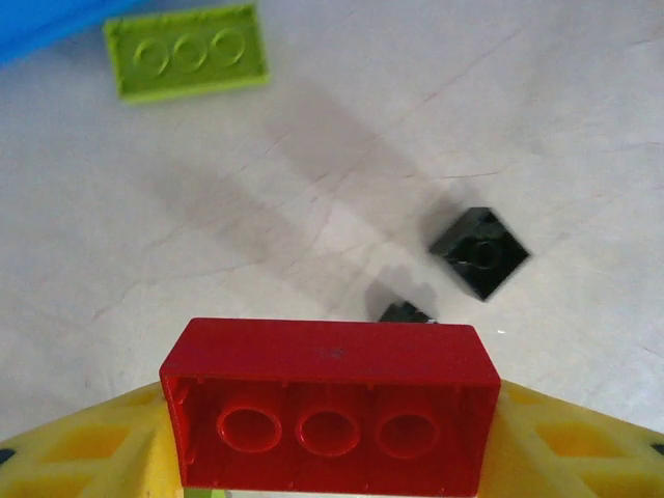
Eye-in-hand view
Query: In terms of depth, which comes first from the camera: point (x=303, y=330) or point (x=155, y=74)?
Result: Point (x=303, y=330).
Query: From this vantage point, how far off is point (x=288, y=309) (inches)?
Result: 7.9 in.
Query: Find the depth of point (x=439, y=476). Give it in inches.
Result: 3.2 in.
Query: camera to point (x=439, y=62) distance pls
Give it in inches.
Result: 7.7 in.
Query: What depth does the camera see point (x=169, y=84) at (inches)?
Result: 6.8 in.
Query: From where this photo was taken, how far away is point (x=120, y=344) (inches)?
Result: 7.6 in.
